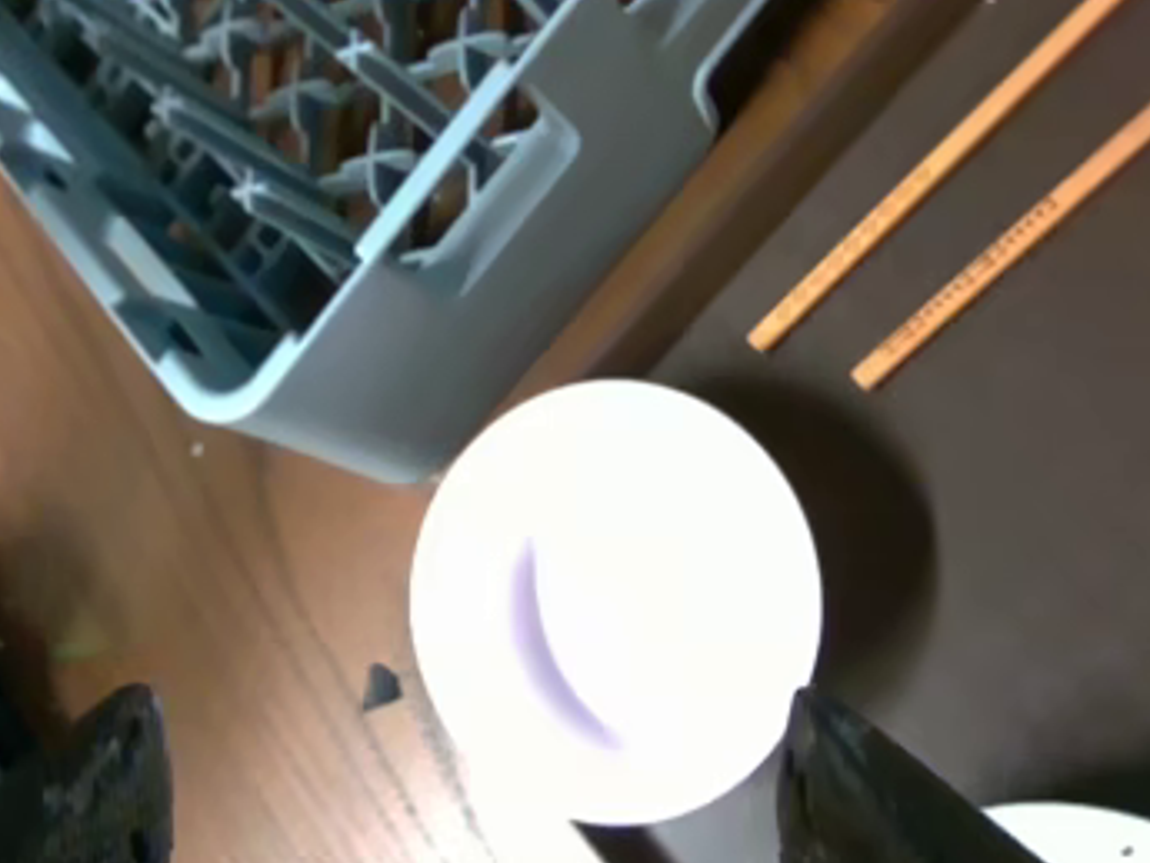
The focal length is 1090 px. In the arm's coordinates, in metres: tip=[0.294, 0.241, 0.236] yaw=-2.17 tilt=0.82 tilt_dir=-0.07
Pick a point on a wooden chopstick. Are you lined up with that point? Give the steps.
Wooden chopstick: at (1051, 51)
Spot straight below the gripper: (877, 701)
Offset right in the picture ≈ 0.064 m
Offset up in the picture ≈ 0.181 m
Picture right, in the arm's axes = (cos(yaw), sin(yaw)) = (cos(-2.17), sin(-2.17)) = (-0.564, -0.826)
Picture up, in the arm's axes = (-sin(yaw), cos(yaw)) = (0.826, -0.564)
Move = offset right · picture right + offset up · picture up = 0.064 · (-0.564, -0.826) + 0.181 · (0.826, -0.564) = (0.113, -0.155) m
Goal = tip + move = (0.294, 0.241) + (0.113, -0.155) = (0.407, 0.086) m
Distance to move = √(0.113² + (-0.155)²) = 0.192 m
Lined up (within 0.02 m)? 0.192 ≥ 0.02, so no
